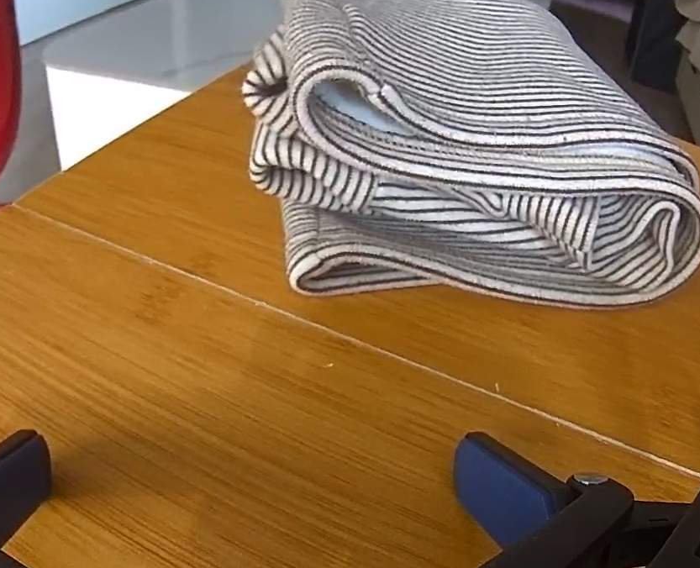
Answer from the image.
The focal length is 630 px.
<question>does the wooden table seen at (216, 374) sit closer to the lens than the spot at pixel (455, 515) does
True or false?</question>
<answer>False.</answer>
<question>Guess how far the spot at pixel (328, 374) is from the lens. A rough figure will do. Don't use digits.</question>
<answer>Eighteen centimetres.</answer>
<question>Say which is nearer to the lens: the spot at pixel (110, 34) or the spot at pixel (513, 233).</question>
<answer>The spot at pixel (513, 233).</answer>
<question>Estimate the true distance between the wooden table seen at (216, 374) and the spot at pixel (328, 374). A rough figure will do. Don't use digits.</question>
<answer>Three centimetres.</answer>
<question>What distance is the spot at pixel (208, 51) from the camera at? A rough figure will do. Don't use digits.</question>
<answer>Seventy-one centimetres.</answer>
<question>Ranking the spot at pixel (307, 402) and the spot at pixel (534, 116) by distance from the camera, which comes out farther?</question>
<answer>The spot at pixel (534, 116).</answer>
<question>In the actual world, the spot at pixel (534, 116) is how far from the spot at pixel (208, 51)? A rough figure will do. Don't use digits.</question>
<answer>Sixty centimetres.</answer>
